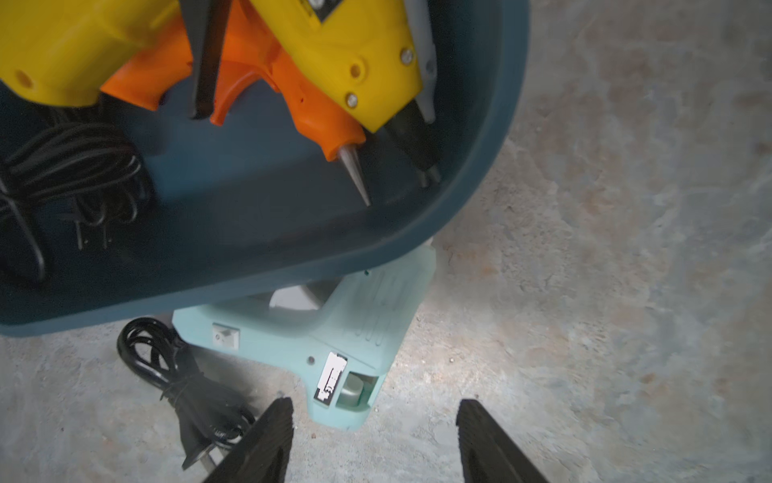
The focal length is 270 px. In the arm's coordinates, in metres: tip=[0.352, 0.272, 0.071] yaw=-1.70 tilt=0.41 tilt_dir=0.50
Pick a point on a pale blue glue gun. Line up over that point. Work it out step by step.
Pale blue glue gun: at (334, 343)
Spot straight below the gripper: (393, 361)
Gap right in the picture: about -0.029 m
Gap up in the picture: about 0.005 m
Picture right, in the arm's axes = (cos(yaw), sin(yaw)) = (cos(-1.70), sin(-1.70)) = (-0.129, -0.992)
Picture up, in the arm's axes = (-sin(yaw), cos(yaw)) = (0.992, -0.129)
Move = gap right * picture right + gap up * picture up = -0.029 * (-0.129, -0.992) + 0.005 * (0.992, -0.129) = (0.009, 0.028) m
New position = tip + move = (0.352, 0.272) + (0.009, 0.028) = (0.361, 0.300) m
Distance to move = sqrt(0.009^2 + 0.028^2) = 0.029 m
Lined up before moving (within 0.02 m)? 0.029 >= 0.02, so no
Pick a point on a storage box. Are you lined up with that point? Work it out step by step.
Storage box: at (209, 293)
Spot straight below the gripper: (393, 361)
Gap right in the picture: about -0.055 m
Gap up in the picture: about 0.039 m
Picture right, in the arm's axes = (cos(yaw), sin(yaw)) = (cos(-1.70), sin(-1.70)) = (-0.129, -0.992)
Picture up, in the arm's axes = (-sin(yaw), cos(yaw)) = (0.992, -0.129)
Move = gap right * picture right + gap up * picture up = -0.055 * (-0.129, -0.992) + 0.039 * (0.992, -0.129) = (0.046, 0.050) m
New position = tip + move = (0.352, 0.272) + (0.046, 0.050) = (0.398, 0.322) m
Distance to move = sqrt(0.046^2 + 0.050^2) = 0.068 m
Lined up (within 0.02 m)? 0.068 >= 0.02, so no
